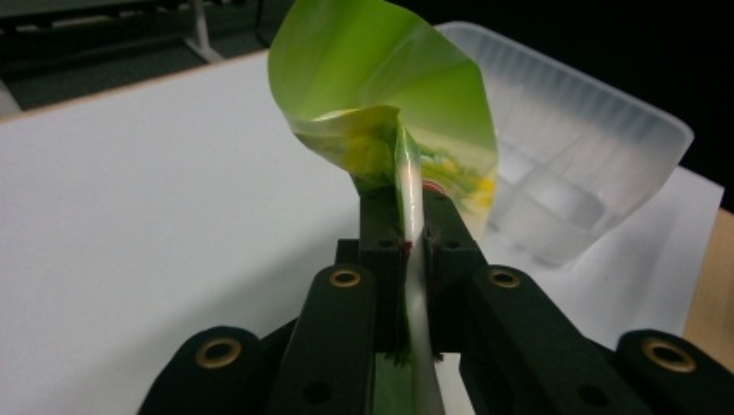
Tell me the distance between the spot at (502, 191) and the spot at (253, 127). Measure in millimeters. About 236 mm.
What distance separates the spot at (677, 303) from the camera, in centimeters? Its depth is about 28.8 cm.
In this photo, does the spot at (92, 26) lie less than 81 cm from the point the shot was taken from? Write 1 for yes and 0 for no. 0
